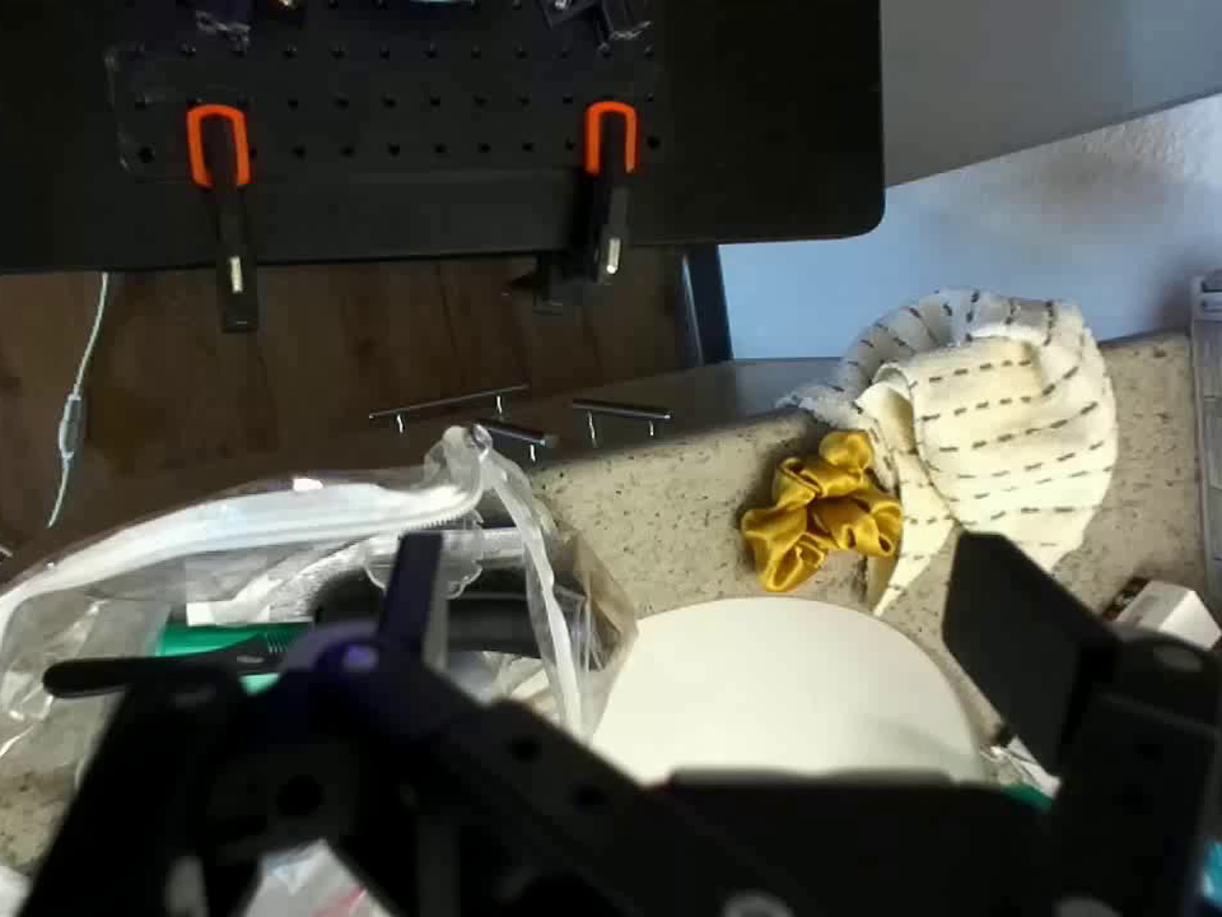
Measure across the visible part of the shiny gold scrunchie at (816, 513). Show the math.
Physical span ≈ 9.0 cm
Edge pixels: (741, 533), (884, 488)
Span in pixels = √((884 - 741)² + (533 - 488)²) = 150 px
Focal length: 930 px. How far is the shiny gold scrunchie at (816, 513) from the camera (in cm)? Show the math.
Depth = focal length × physical span / span in pixels = 930 × 9.0 / 150 = 55.8 cm
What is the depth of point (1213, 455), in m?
0.62
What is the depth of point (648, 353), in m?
1.46
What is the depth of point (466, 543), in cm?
46.2
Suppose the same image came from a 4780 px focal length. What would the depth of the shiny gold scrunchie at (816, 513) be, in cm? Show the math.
Depth = focal length × physical span / span in pixels = 4780 × 9.0 / 150 = 286.8 cm
